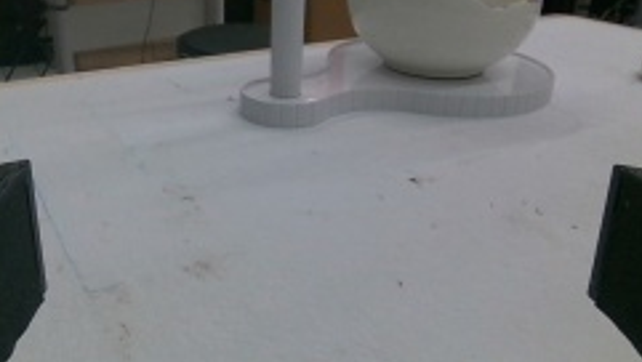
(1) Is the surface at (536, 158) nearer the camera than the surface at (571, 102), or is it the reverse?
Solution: the surface at (536, 158)
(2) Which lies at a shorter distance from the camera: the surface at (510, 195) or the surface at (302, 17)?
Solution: the surface at (510, 195)
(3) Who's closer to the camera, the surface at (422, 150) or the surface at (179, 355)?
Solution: the surface at (179, 355)
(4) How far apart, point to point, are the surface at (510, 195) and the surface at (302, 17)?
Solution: 159 mm
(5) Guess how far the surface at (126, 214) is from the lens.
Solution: 253 mm
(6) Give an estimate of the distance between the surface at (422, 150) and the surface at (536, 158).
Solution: 64 mm
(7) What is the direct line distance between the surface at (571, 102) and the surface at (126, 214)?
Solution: 328 mm
